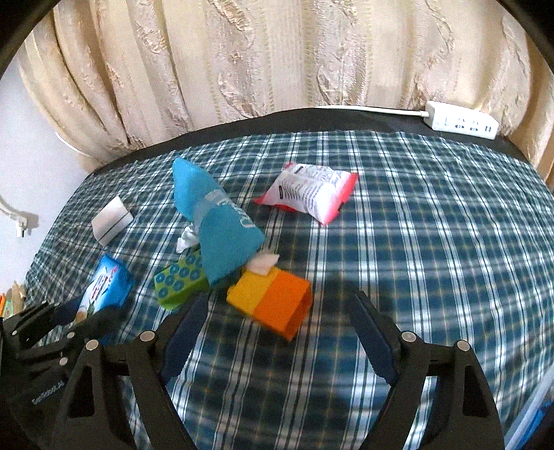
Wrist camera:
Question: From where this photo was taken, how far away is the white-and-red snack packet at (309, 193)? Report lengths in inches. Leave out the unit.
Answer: 6

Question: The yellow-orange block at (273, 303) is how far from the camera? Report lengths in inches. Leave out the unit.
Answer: 4

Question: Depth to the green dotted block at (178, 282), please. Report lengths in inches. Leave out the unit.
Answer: 6

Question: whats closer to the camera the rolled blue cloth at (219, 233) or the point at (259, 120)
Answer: rolled blue cloth at (219, 233)

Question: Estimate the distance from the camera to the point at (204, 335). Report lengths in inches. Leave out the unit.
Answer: 5

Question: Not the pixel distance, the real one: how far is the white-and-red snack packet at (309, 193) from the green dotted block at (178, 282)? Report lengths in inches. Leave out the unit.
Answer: 5

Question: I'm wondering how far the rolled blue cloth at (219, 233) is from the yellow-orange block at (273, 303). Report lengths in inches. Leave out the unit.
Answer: 2

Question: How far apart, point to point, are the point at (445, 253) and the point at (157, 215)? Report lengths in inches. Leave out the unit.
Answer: 12

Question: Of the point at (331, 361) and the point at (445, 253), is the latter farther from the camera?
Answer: Yes.

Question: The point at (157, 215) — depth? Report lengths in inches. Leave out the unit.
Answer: 9

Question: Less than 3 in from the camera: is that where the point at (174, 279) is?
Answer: No.

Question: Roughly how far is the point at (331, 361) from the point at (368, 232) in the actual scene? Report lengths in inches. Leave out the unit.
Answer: 4

